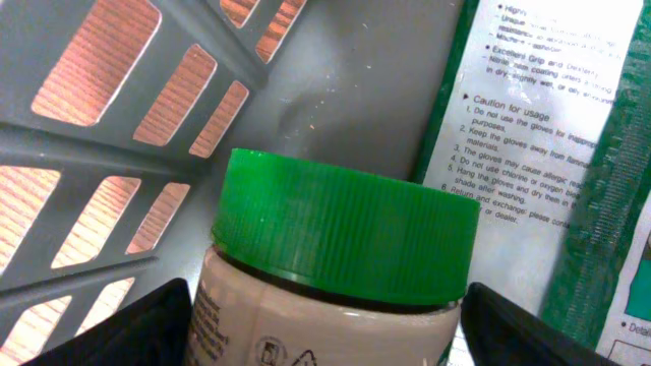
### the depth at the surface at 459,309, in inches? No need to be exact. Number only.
3

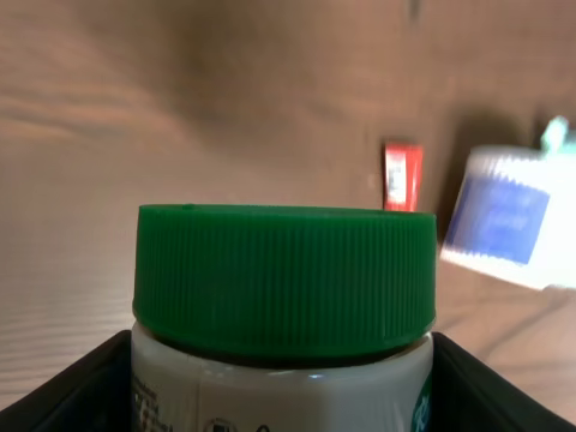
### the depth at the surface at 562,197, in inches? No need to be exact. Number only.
10

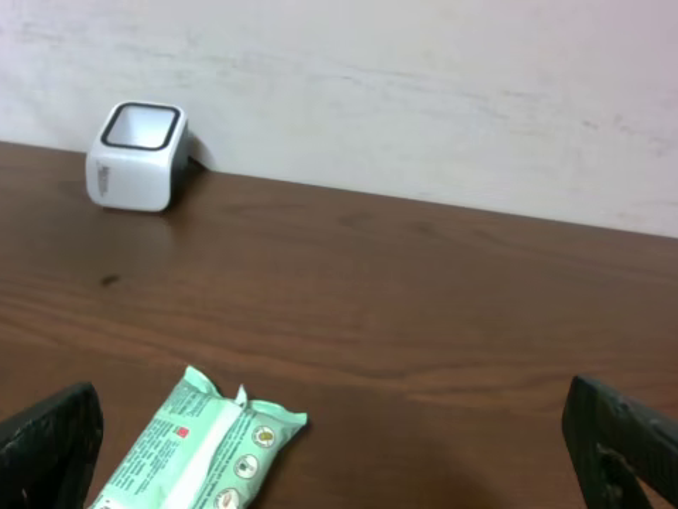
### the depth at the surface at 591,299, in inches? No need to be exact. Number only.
18

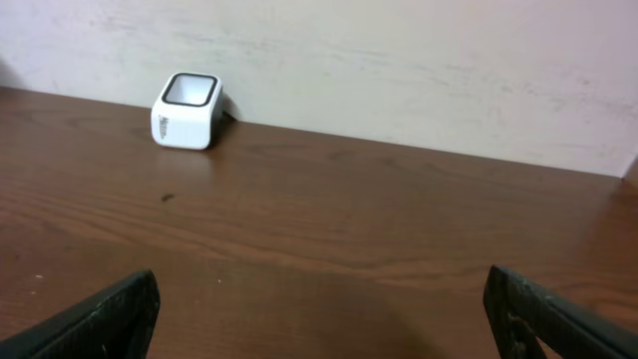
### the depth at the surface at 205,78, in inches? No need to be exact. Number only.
21

